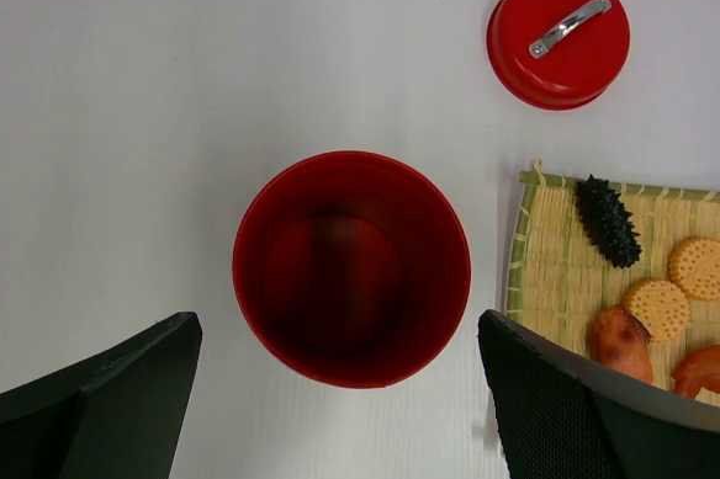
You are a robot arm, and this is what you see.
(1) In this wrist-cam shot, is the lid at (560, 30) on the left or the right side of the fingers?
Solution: right
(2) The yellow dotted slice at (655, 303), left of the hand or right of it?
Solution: right
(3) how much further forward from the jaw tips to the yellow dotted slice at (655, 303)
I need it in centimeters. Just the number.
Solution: 12.6
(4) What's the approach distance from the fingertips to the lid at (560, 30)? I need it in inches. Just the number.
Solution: 10.7
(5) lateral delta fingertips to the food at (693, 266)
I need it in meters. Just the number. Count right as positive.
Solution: 0.270
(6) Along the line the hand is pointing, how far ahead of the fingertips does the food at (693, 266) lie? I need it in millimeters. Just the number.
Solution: 149
